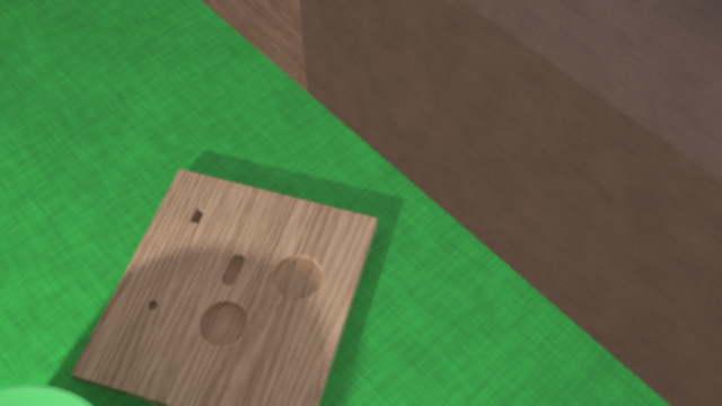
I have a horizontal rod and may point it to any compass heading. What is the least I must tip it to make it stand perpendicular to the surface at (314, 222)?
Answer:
about 90°
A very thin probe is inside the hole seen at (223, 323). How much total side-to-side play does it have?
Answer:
about 3.8 centimetres
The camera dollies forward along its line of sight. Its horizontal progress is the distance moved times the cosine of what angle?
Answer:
about 57°
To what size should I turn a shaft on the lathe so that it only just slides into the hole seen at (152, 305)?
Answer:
about 0.8 centimetres
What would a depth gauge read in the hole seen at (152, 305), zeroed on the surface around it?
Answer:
about 0.5 centimetres
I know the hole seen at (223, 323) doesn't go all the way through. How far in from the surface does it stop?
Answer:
about 1.1 centimetres
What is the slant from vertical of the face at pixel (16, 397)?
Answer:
about 3°
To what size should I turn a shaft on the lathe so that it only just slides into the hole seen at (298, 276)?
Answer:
about 4.1 centimetres
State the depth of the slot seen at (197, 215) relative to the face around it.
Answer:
about 0.9 centimetres
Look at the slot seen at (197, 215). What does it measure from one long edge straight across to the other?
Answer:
about 0.8 centimetres
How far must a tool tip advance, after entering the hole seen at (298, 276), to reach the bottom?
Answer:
about 0.7 centimetres
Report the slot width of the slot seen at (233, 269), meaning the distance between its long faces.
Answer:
about 1.3 centimetres
